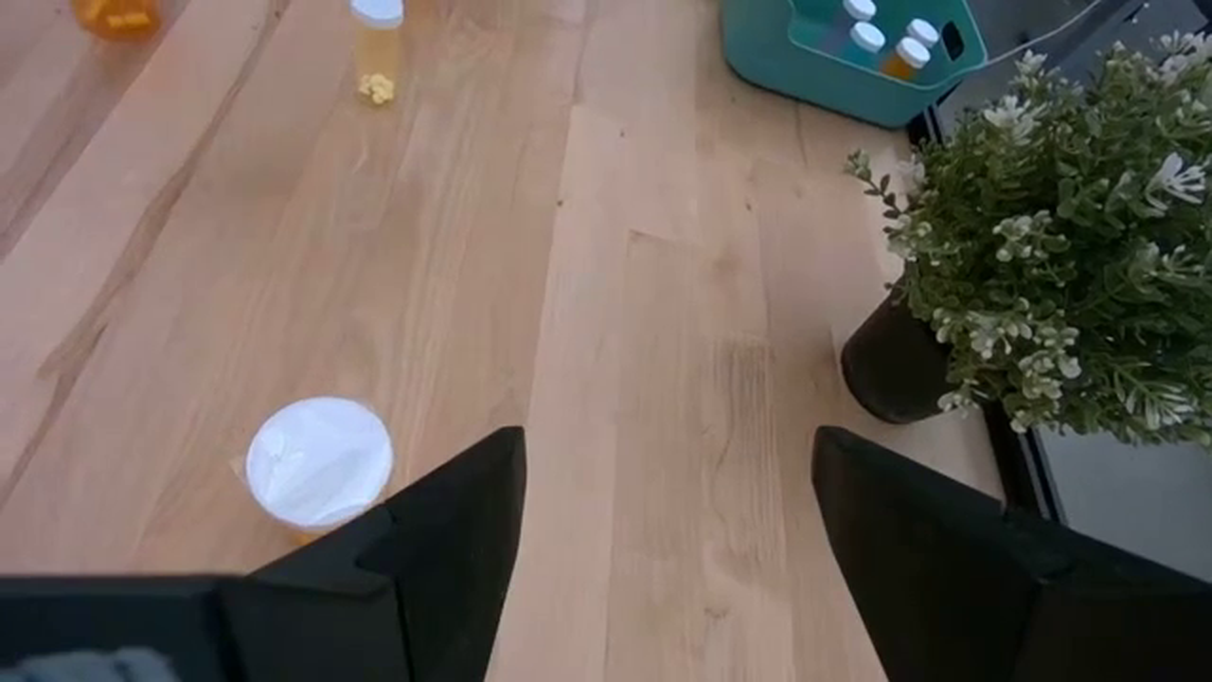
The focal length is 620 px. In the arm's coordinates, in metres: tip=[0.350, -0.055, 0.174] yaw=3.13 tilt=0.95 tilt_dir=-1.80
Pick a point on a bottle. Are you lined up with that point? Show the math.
Bottle: at (381, 44)
Where the gripper would land if it went straight down: (505, 607)
Error right in the picture ≈ -0.103 m
Error up in the picture ≈ 0.275 m
Picture right, in the arm's axes = (cos(yaw), sin(yaw)) = (cos(3.13), sin(3.13)) = (-1.000, 0.012)
Picture up, in the arm's axes = (-sin(yaw), cos(yaw)) = (-0.012, -1.000)
Move = error right × picture right + error up × picture up = -0.103 × (-1.000, 0.012) + 0.275 × (-0.012, -1.000) = (0.100, -0.276) m
Goal = tip + move = (0.350, -0.055) + (0.100, -0.276) = (0.450, -0.331) m
Length of the move = √(0.100² + (-0.276)²) = 0.294 m
Lined up (within 0.02 m)? 0.294 ≥ 0.02, so no
